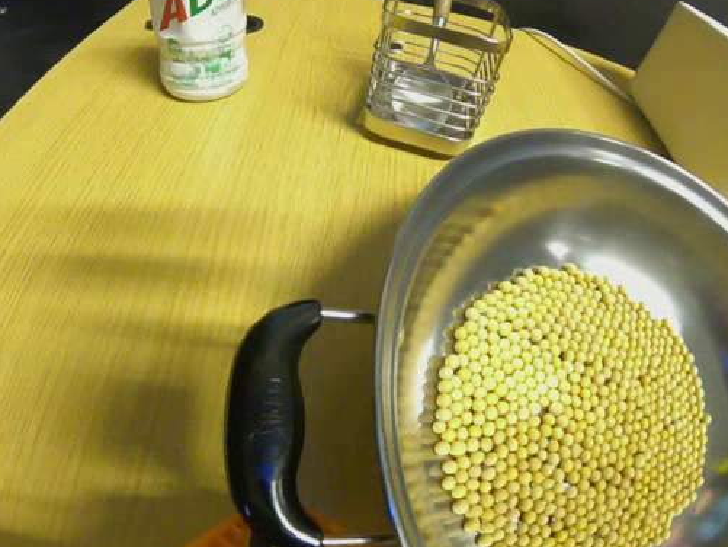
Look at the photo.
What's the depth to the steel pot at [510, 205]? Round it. 0.23 meters.
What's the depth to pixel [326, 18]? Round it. 0.42 meters.
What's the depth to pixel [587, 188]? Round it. 0.24 meters.
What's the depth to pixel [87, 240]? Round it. 0.22 meters.
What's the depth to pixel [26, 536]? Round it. 0.13 meters.
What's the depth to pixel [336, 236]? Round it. 0.25 meters.
